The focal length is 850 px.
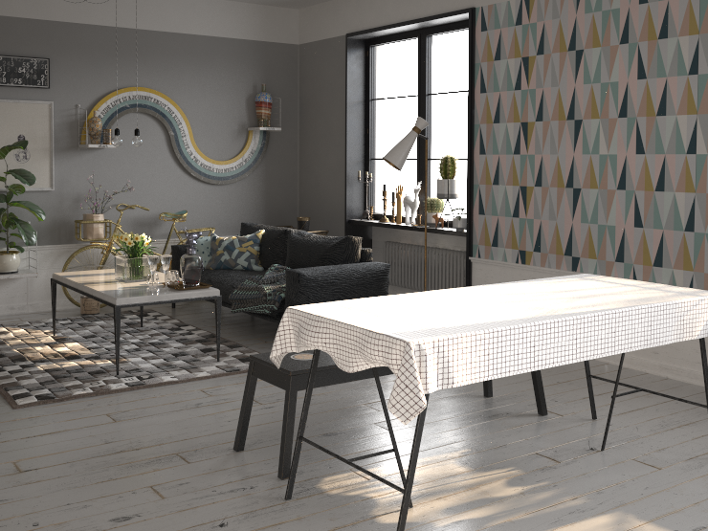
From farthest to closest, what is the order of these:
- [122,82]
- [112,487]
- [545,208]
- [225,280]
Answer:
[122,82], [225,280], [545,208], [112,487]

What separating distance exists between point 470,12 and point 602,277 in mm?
3153

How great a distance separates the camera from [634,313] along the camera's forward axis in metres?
3.51

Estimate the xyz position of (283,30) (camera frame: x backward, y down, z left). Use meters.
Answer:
(-8.84, -2.50, 0.75)

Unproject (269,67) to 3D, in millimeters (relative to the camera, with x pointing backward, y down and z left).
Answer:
(-8790, -2084, 893)

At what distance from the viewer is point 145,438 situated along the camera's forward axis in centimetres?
428

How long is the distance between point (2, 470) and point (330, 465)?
1457mm

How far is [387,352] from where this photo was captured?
115 inches

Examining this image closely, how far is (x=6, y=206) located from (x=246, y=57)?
2786mm

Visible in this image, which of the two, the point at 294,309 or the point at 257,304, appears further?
the point at 257,304

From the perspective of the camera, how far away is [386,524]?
331 centimetres

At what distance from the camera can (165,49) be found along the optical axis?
8.13 metres

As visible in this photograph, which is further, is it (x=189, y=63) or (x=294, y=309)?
(x=189, y=63)

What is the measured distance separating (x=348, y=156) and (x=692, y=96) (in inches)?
149

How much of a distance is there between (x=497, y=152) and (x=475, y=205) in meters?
0.49

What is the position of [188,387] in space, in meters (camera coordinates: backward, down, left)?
(-5.20, 0.73, 1.00)

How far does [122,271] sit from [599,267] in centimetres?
334

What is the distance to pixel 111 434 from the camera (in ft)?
14.2

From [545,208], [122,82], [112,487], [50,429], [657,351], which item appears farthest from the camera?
[122,82]

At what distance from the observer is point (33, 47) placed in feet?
24.4

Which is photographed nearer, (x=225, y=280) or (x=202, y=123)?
(x=225, y=280)

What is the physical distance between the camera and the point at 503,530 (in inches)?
128

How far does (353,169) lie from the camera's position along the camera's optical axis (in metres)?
8.35
